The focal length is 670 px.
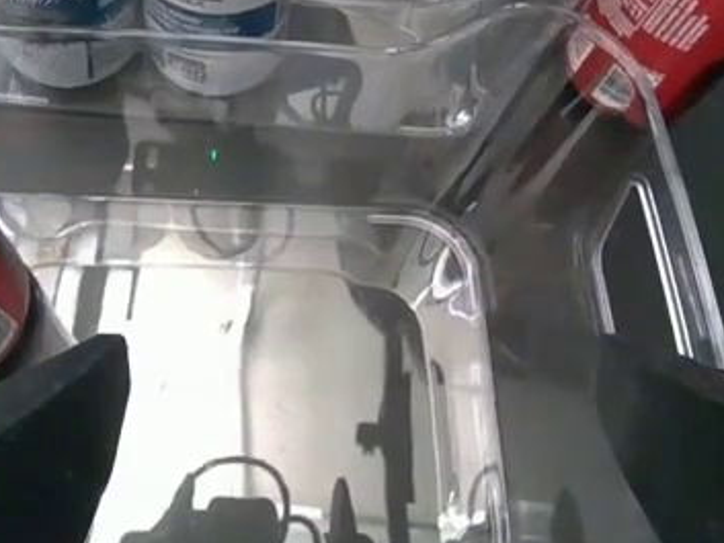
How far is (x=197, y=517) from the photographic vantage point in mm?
214

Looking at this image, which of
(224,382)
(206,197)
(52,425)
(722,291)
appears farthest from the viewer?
(722,291)

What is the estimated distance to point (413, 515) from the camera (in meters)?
0.228

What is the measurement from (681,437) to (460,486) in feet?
0.512

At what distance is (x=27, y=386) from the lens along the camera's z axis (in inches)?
3.19

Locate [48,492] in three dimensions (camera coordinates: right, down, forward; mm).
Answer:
(-38, 27, 79)

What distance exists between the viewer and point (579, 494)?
0.795 feet

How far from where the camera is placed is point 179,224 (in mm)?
251

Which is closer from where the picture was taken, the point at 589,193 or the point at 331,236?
the point at 589,193

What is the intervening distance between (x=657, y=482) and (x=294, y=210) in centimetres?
18.9

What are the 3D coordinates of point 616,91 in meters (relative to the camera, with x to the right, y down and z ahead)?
(0.069, -0.049, 0.184)

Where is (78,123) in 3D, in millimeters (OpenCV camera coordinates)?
(-115, -60, 259)

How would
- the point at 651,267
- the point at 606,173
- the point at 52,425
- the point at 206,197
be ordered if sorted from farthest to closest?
the point at 206,197
the point at 606,173
the point at 651,267
the point at 52,425

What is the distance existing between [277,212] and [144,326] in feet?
0.223

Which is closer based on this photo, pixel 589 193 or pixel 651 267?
pixel 651 267

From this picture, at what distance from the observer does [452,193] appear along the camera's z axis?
0.280m

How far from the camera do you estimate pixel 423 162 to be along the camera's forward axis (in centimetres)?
28.3

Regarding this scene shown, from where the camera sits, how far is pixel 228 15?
0.746 ft

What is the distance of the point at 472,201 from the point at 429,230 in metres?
0.023

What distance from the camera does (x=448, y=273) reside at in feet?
0.870

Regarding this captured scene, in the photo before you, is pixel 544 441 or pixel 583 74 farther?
pixel 544 441

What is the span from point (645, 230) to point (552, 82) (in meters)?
0.054

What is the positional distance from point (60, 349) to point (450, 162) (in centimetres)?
17.1
